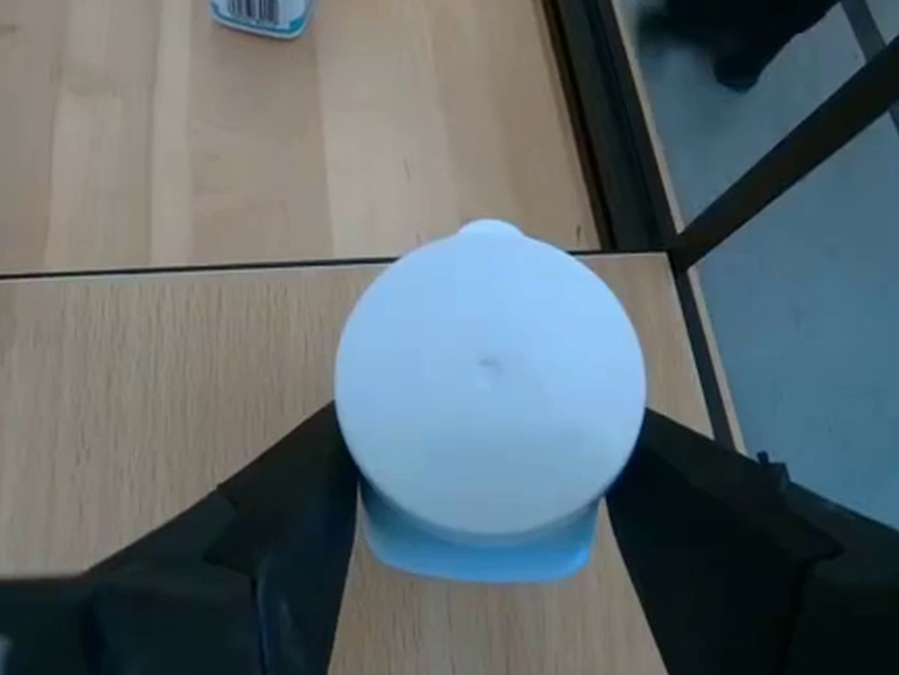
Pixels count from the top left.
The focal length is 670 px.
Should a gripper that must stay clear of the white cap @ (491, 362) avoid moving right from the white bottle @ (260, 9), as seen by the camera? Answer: Yes
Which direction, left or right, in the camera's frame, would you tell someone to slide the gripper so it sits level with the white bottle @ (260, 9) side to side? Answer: Left
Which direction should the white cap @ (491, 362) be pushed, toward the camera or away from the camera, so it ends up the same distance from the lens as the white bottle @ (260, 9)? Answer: Away from the camera
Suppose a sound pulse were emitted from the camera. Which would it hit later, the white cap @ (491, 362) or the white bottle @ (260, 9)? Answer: The white bottle
